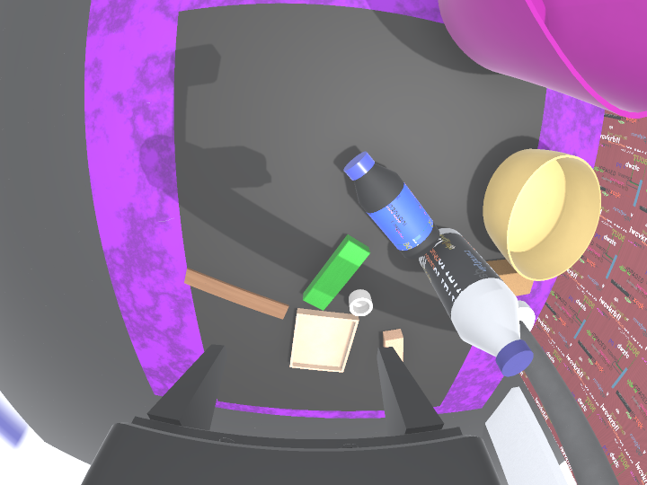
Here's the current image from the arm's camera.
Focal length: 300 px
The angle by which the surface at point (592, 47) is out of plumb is 11 degrees.
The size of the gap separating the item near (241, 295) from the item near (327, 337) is 1.2 cm.
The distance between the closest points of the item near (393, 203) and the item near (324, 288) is 2.9 cm.
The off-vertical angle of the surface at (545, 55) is 9 degrees.
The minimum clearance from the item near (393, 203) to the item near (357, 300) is 7.5 cm.
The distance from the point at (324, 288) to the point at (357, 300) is 4.4 cm.
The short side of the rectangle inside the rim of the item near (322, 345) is 7.7 cm.
